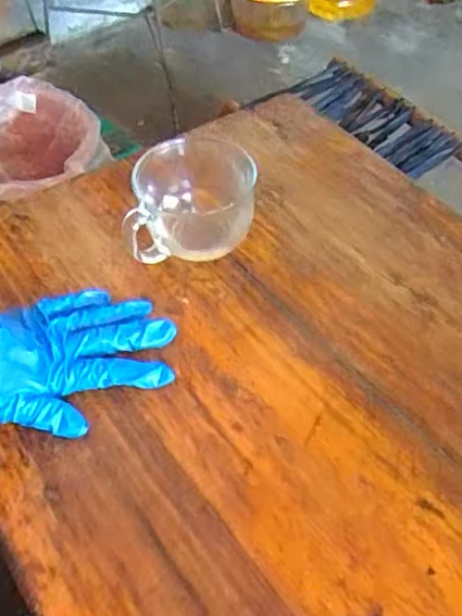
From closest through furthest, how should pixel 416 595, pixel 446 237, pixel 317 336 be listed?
1. pixel 416 595
2. pixel 317 336
3. pixel 446 237

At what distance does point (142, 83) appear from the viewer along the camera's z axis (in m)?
1.155

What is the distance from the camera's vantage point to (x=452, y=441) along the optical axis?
0.450 meters

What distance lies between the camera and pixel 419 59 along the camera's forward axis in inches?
44.71

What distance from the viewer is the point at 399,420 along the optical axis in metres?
0.464

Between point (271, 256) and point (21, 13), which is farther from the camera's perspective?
point (21, 13)

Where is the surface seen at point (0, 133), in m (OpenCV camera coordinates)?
(-0.312, -0.239, 0.902)

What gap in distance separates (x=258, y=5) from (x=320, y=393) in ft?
3.329

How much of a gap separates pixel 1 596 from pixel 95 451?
27.6 cm

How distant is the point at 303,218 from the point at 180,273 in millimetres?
138

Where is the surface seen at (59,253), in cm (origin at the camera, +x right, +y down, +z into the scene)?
(-15.2, -4.9, 58.6)

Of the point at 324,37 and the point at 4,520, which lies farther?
the point at 324,37

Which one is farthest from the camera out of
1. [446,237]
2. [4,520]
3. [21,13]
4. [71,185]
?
[21,13]

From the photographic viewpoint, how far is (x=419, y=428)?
1.507 ft

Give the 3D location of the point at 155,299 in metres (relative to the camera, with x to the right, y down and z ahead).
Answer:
(-0.062, -0.007, 0.547)

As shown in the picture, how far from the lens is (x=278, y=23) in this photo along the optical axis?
1.292m

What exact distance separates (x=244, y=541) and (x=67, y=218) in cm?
34.5

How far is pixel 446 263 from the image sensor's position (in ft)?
1.813

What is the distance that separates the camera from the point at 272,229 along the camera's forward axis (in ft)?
1.957

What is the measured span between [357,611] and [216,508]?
0.110 metres

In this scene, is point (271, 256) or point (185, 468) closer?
point (185, 468)

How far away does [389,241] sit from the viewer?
0.570 m

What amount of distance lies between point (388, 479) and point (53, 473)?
23.2 centimetres
